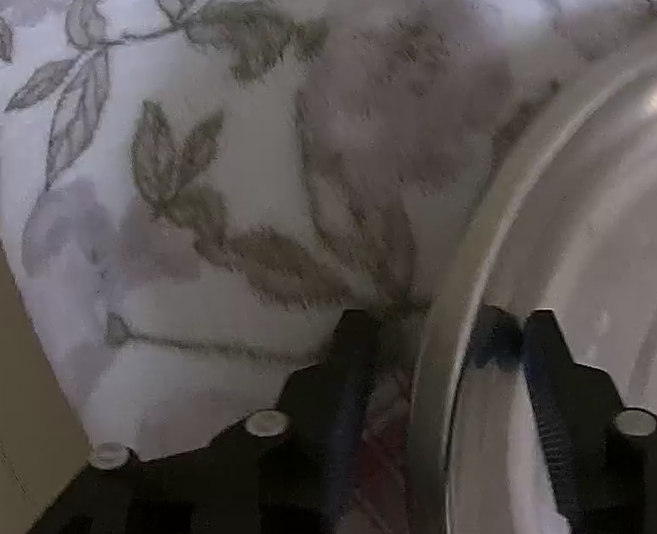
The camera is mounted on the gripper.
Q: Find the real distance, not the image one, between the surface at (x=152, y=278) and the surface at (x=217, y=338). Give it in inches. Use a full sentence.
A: The estimated distance from the surface at (x=217, y=338) to the surface at (x=152, y=278) is 0.9 inches.
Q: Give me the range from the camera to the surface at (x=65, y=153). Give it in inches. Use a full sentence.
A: The range from the camera to the surface at (x=65, y=153) is 5.7 inches.
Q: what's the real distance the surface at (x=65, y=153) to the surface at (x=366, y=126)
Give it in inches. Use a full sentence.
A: The distance of the surface at (x=65, y=153) from the surface at (x=366, y=126) is about 3.6 inches.
